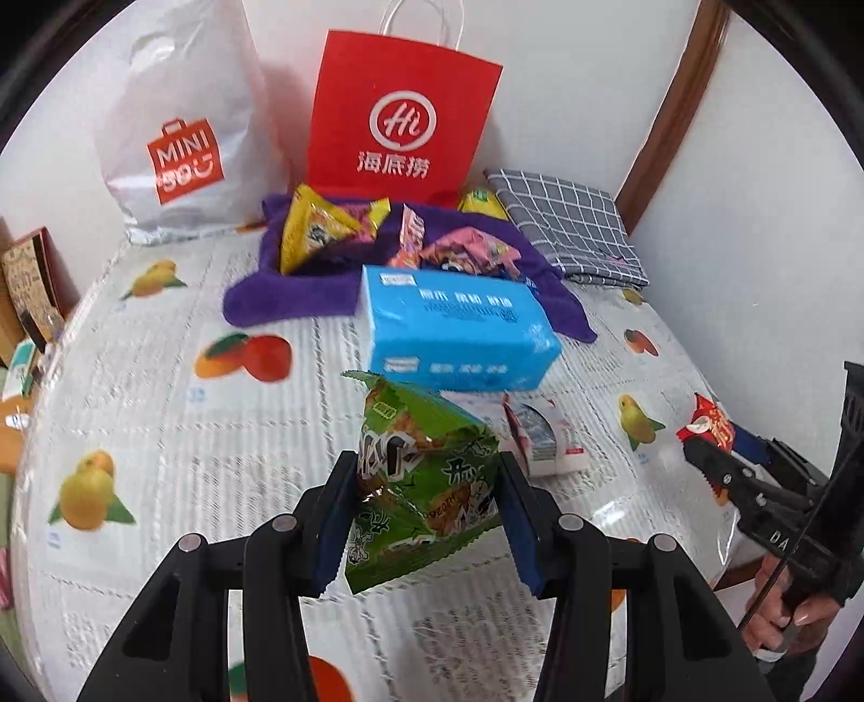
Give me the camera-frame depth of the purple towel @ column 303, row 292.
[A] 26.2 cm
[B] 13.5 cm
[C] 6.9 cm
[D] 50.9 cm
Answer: [A] 26.2 cm
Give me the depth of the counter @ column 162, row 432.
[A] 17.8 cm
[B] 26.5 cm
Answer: [A] 17.8 cm
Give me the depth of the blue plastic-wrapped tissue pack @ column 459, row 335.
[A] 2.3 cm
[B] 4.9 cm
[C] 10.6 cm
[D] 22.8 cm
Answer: [D] 22.8 cm
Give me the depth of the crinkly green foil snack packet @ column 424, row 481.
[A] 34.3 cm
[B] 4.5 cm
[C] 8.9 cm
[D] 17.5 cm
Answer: [C] 8.9 cm
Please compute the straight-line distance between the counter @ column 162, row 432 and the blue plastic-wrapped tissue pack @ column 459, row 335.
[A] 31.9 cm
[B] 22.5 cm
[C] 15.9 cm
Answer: [B] 22.5 cm
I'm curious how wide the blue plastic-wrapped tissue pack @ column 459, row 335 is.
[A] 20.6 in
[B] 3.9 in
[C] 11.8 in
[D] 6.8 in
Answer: [B] 3.9 in
